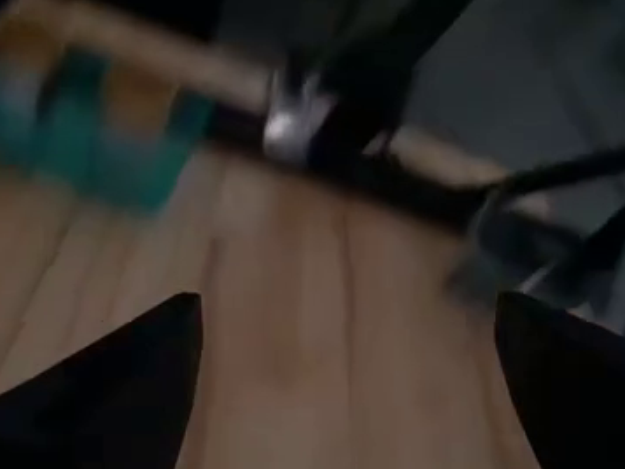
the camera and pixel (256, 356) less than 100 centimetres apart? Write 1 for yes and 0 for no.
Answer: 1
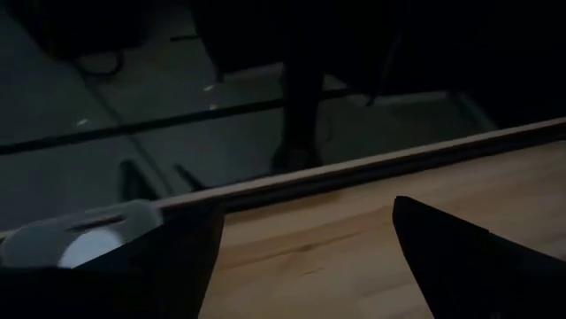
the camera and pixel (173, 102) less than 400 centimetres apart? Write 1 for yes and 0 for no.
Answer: 1
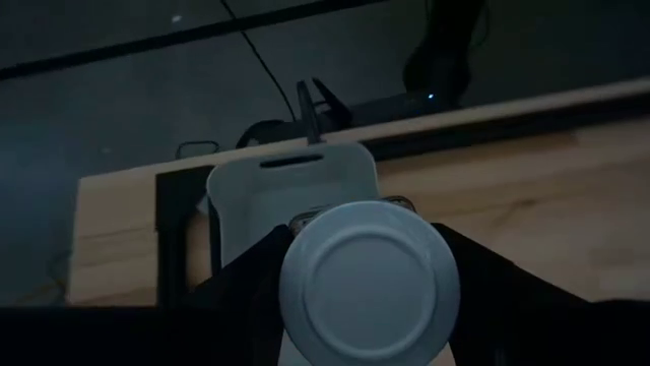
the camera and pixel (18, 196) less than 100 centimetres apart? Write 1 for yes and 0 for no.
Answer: 0
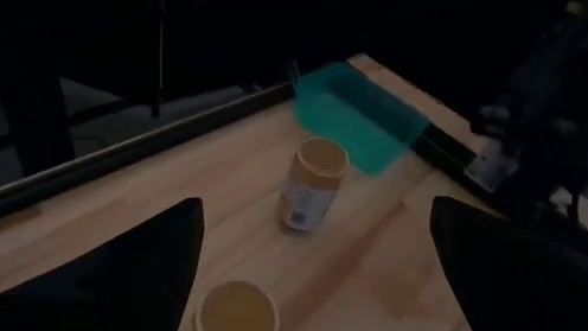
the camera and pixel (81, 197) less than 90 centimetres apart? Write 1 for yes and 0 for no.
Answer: 1
